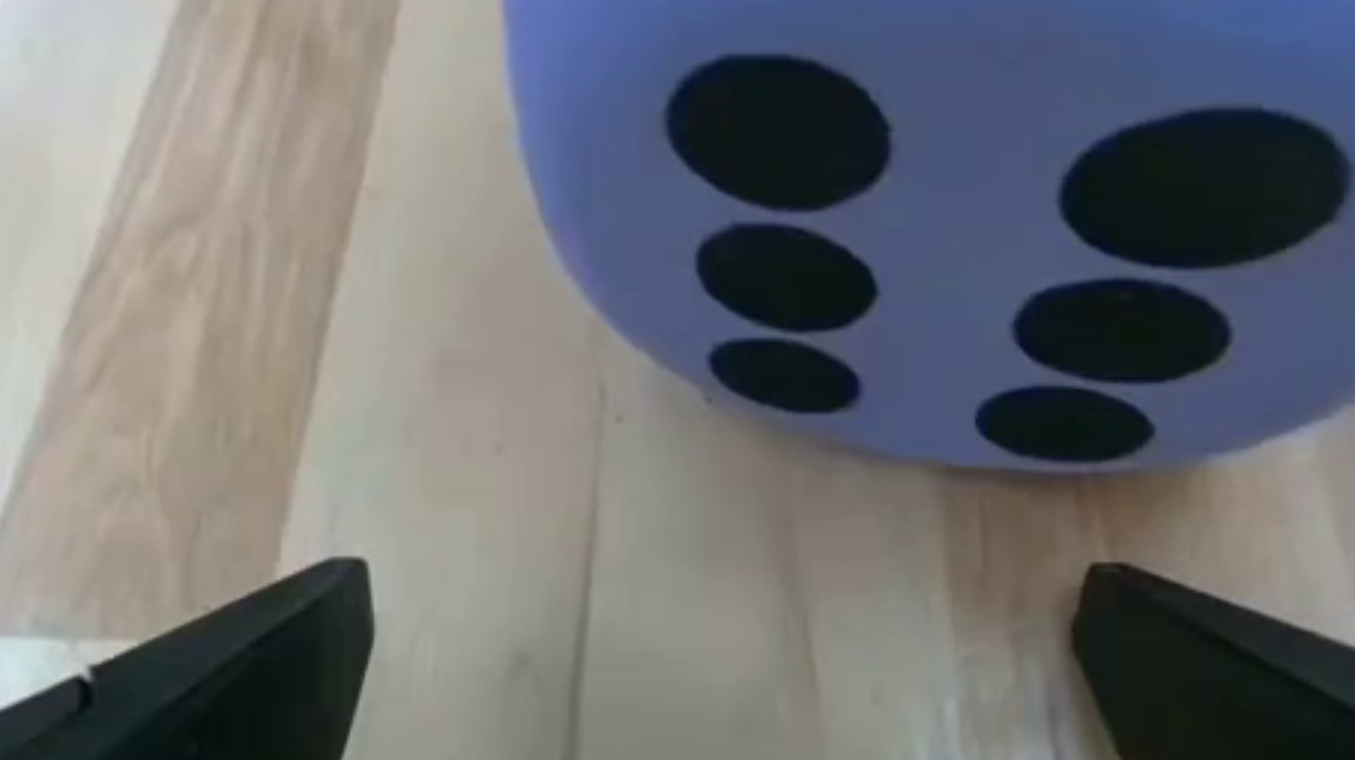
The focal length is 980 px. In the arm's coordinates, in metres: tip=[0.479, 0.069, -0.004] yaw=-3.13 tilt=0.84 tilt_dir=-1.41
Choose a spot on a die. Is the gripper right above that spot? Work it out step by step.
Die: pixel (1036, 175)
Where the gripper would land: (741, 621)
Gap right in the picture: about 0.026 m
Gap up in the picture: about 0.014 m
Picture right, in the arm's axes = (cos(yaw), sin(yaw)) = (cos(-3.13), sin(-3.13)) = (-1.000, -0.012)
Picture up, in the arm's axes = (-sin(yaw), cos(yaw)) = (0.012, -1.000)
Move = gap right * picture right + gap up * picture up = 0.026 * (-1.000, -0.012) + 0.014 * (0.012, -1.000) = (-0.026, -0.014) m
New position = tip + move = (0.479, 0.069) + (-0.026, -0.014) = (0.453, 0.055) m
Length of the move = sqrt((-0.026)^2 + (-0.014)^2) = 0.030 m
Lined up (within 0.02 m)? 0.030 >= 0.02, so no
